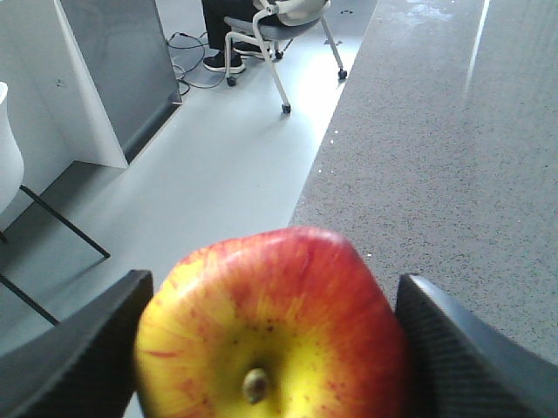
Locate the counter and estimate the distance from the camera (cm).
(454, 174), 72 centimeters

